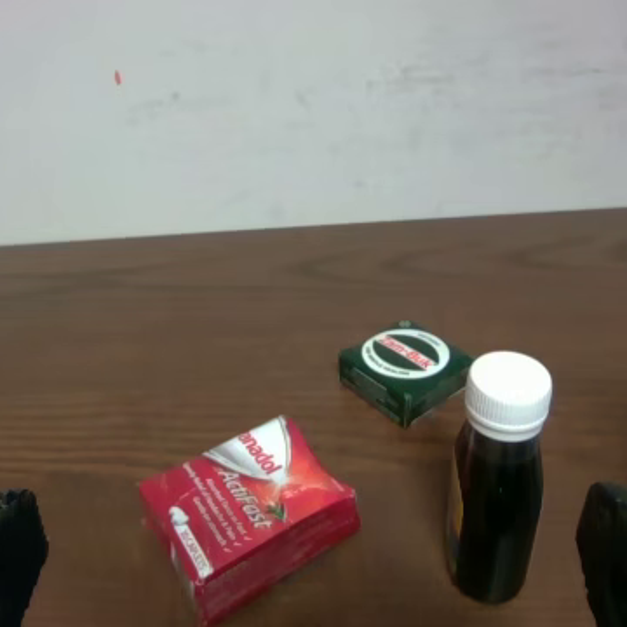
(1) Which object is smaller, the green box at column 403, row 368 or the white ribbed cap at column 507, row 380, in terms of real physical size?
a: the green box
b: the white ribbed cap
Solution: b
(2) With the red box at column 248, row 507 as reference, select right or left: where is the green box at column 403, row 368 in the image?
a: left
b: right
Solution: b
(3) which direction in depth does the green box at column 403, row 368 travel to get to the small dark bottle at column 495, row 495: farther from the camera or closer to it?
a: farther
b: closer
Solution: b
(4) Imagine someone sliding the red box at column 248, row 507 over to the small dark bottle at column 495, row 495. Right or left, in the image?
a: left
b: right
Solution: b
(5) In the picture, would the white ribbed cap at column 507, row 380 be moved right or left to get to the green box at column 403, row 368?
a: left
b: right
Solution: a
